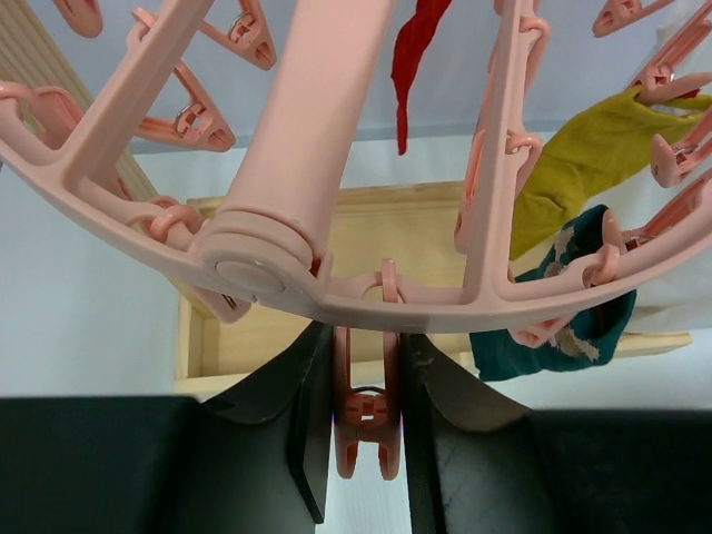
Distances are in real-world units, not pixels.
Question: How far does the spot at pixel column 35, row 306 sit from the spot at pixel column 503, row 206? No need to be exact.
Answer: Roughly 24 in.

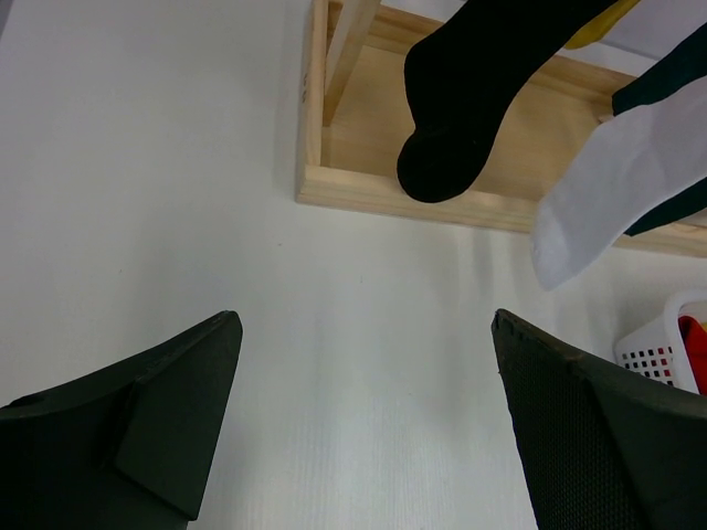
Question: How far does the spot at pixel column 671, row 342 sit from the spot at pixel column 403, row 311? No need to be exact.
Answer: Roughly 10 in.

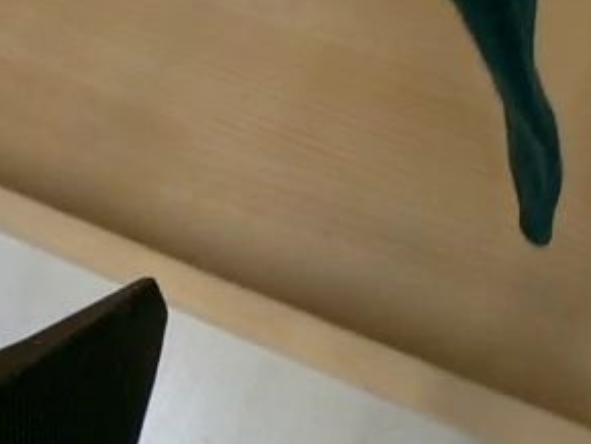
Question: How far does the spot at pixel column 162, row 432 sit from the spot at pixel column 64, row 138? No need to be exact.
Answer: Roughly 6 in.

